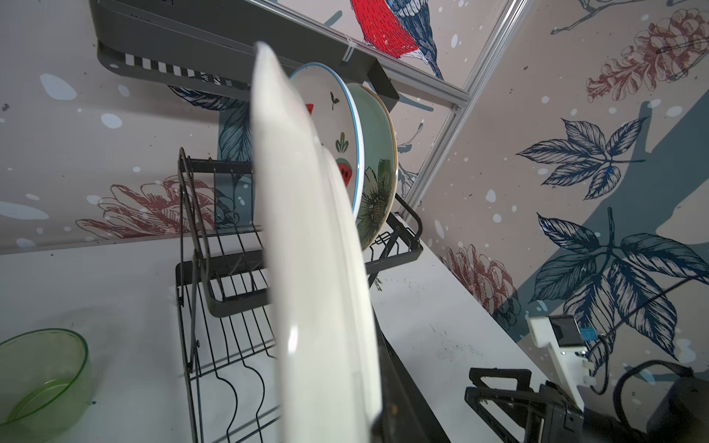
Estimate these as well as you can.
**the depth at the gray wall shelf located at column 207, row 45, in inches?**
10.4 inches

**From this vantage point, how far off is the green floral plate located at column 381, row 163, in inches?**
10.5 inches

